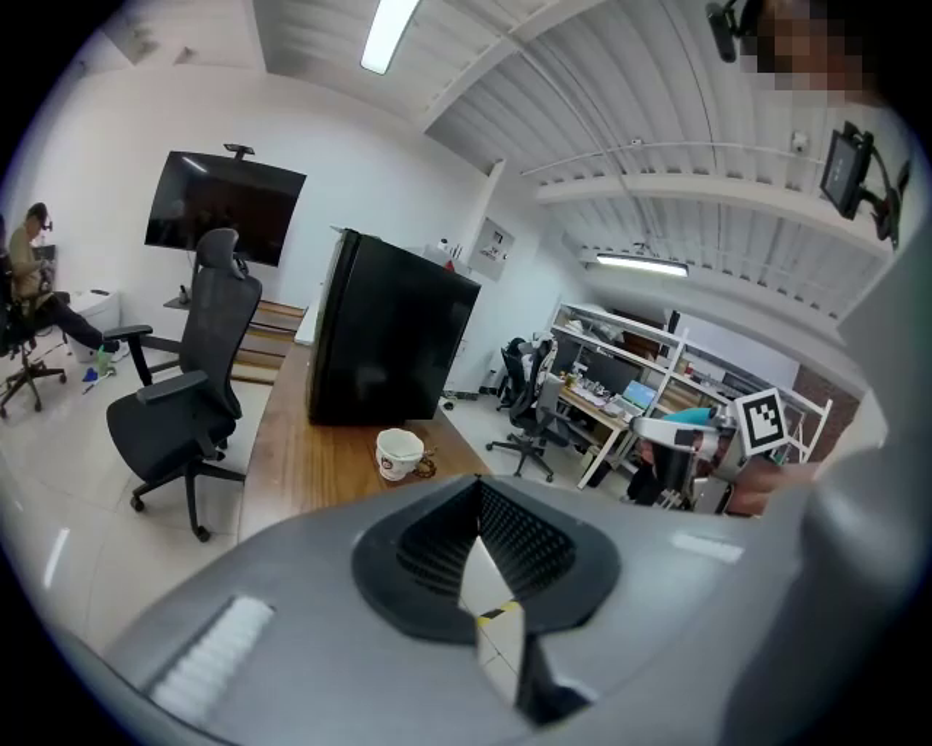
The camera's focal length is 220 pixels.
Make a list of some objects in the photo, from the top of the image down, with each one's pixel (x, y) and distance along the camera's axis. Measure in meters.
1. white metal shelf: [660, 335], 2.389 m
2. black monitor: [613, 373], 2.380 m
3. black office chair: [514, 385], 2.792 m
4. laptop: [637, 397], 1.942 m
5. black office chair: [533, 413], 1.833 m
6. wooden desk: [616, 426], 1.671 m
7. white cup: [398, 450], 0.483 m
8. wooden desk: [296, 465], 0.366 m

